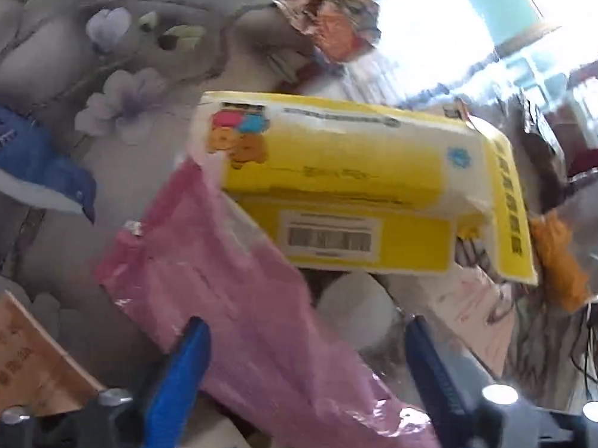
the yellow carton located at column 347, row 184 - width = 67mm
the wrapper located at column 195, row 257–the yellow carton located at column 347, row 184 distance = 60mm
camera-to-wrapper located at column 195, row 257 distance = 124mm
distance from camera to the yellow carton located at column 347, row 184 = 132mm
